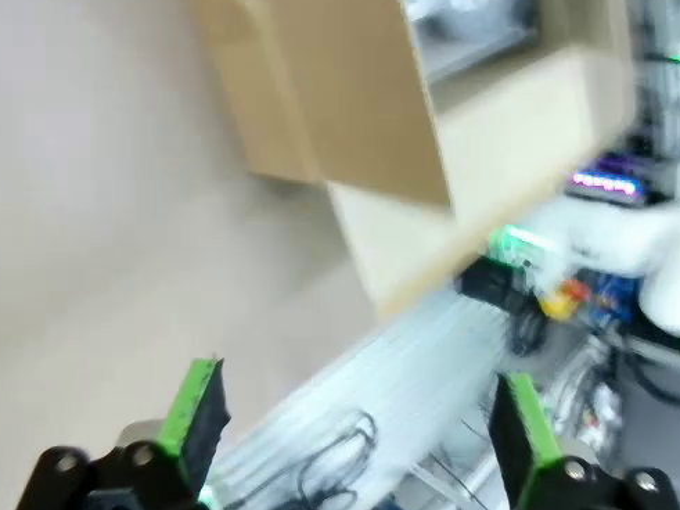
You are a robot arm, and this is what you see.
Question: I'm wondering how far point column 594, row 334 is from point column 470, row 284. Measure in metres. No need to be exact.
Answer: My estimate is 0.47 m.

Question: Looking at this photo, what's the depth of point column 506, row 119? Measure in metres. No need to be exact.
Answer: I'd estimate 0.41 m.

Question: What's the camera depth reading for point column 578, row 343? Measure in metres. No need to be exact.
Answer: That's 1.20 m.

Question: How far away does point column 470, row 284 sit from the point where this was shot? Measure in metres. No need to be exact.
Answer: It's 0.84 m away.

